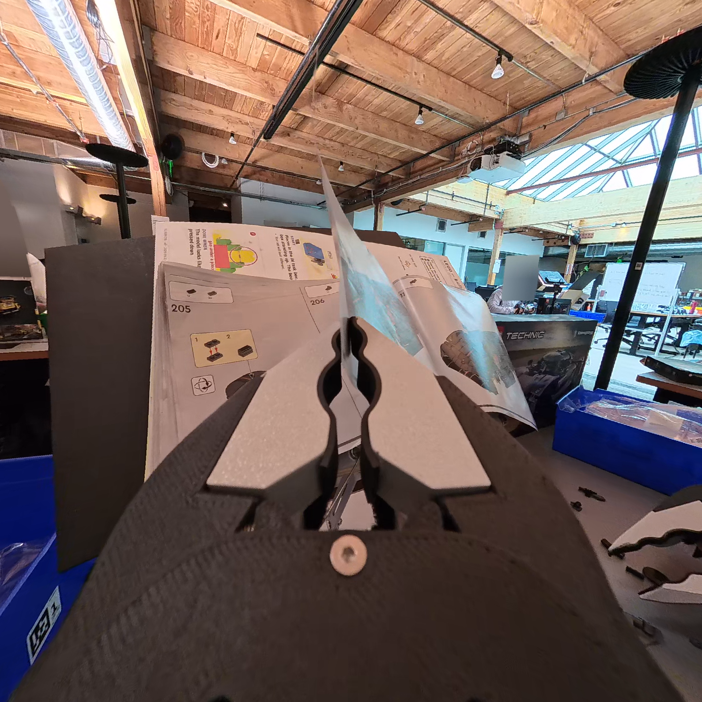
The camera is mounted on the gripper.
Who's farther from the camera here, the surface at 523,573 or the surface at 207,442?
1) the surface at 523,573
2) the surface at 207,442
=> 2) the surface at 207,442
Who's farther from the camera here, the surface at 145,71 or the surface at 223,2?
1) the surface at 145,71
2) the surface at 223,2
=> 1) the surface at 145,71
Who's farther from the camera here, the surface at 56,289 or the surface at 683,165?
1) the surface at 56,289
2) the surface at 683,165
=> 2) the surface at 683,165
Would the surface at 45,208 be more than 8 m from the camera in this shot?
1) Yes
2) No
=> 2) No
